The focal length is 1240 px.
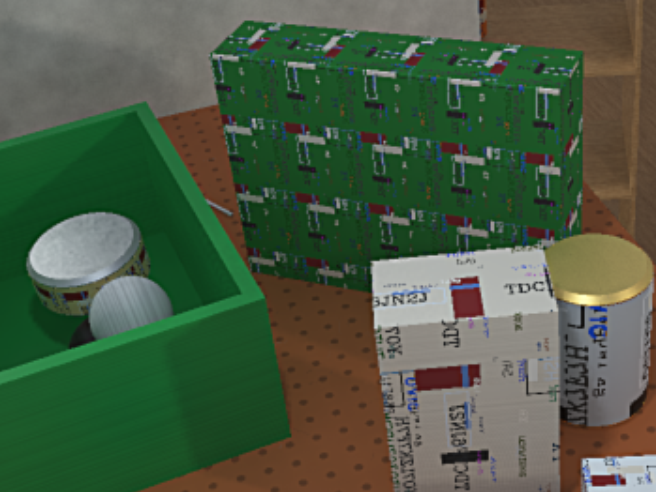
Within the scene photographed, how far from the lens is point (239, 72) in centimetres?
89.5

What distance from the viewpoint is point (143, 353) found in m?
0.762

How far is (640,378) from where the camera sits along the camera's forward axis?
0.800 metres

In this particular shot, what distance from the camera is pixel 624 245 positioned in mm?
792

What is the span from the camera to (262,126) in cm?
91.5

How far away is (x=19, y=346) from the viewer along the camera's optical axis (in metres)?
0.957

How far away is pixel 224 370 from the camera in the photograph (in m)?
0.792

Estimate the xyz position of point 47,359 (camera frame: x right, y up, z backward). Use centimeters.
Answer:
(-16.9, -6.9, -74.9)

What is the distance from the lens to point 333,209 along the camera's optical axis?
0.931 m

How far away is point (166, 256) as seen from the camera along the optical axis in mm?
1035
